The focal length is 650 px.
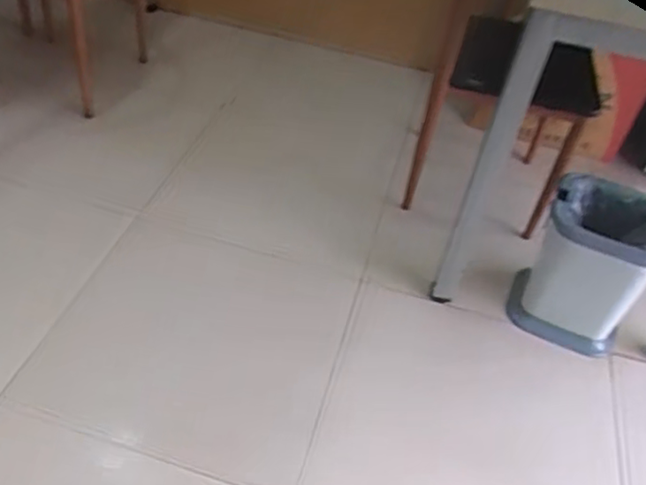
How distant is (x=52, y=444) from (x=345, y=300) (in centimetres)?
72.1

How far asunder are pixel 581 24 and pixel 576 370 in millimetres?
773

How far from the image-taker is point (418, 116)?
1.827m

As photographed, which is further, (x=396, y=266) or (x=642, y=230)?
(x=396, y=266)

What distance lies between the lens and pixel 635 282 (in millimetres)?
1334

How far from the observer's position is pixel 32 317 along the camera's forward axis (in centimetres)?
175.8

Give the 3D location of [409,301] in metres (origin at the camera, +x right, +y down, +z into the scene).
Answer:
(0.202, 0.138, 1.526)

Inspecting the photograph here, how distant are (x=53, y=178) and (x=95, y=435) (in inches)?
27.25

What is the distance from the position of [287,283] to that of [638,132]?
1204 mm

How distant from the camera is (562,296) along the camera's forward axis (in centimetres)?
140.5

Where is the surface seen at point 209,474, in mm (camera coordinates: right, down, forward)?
(-203, 414, 1147)

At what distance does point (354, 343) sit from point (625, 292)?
595mm

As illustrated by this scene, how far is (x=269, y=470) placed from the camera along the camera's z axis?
3.770ft

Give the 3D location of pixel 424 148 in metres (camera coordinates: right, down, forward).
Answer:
(0.276, -0.256, 1.776)

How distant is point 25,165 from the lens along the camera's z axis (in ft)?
5.082

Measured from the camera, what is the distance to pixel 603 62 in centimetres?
171.2

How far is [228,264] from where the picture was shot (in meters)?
1.587

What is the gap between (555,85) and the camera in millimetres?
1249

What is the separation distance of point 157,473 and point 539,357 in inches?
34.40

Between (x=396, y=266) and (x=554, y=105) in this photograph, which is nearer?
(x=554, y=105)

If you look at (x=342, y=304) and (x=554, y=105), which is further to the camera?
(x=342, y=304)
